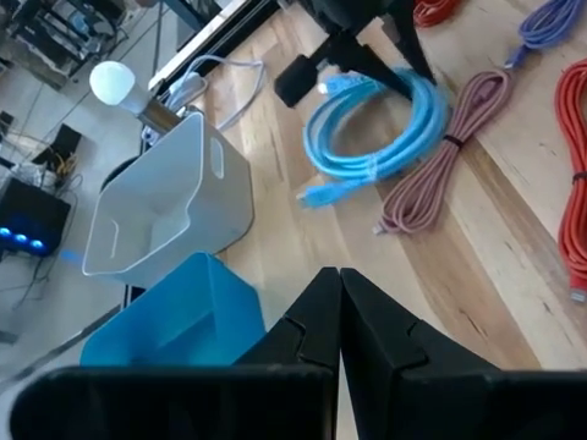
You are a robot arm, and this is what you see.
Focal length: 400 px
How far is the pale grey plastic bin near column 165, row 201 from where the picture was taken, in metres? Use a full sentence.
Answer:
The range from the camera to the pale grey plastic bin near column 165, row 201 is 0.543 metres.
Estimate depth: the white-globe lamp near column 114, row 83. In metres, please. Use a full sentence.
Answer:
From where the picture was taken, the white-globe lamp near column 114, row 83 is about 0.548 metres away.
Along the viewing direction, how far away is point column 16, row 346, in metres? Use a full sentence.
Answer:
Along the camera's viewing axis, point column 16, row 346 is 2.882 metres out.
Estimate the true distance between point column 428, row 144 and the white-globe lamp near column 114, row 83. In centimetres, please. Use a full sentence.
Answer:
Point column 428, row 144 and the white-globe lamp near column 114, row 83 are 43.9 centimetres apart.
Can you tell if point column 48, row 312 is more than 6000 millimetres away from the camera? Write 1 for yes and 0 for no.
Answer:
0
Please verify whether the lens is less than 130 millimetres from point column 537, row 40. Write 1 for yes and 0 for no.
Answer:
0
